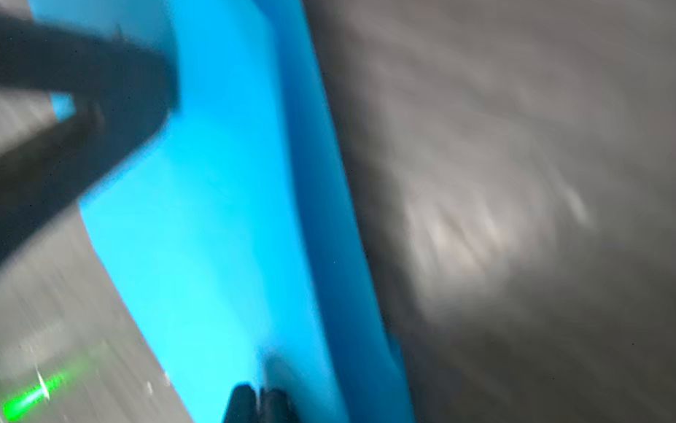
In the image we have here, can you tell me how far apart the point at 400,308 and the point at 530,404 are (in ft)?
0.060

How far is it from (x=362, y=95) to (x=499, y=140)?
18mm

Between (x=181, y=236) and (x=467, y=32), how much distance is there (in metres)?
0.071

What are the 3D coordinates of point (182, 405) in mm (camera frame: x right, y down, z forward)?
(-41, 46, 130)

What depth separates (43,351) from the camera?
200 millimetres

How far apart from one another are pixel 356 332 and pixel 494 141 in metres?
0.036

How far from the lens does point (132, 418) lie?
15.6 cm

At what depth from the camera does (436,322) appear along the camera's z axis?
72 mm

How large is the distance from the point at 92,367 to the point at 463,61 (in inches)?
6.38

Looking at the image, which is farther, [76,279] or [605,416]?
[76,279]

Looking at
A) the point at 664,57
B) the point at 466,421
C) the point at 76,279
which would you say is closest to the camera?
the point at 664,57

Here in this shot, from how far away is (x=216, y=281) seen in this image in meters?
0.099

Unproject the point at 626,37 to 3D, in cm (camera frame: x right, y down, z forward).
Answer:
(2.6, -1.5, 4.7)

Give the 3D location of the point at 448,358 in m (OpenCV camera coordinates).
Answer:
(0.014, 0.018, 0.073)

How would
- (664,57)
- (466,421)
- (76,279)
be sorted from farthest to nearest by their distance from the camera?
(76,279) > (466,421) > (664,57)

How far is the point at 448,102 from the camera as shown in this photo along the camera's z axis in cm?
5.9

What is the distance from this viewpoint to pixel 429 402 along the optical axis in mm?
78

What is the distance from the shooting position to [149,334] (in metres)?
0.126

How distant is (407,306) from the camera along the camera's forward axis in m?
0.074

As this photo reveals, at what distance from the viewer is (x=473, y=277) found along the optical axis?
66 millimetres

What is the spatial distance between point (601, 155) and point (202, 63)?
0.059 m

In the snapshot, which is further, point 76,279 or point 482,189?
point 76,279

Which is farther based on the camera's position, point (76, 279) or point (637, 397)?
point (76, 279)
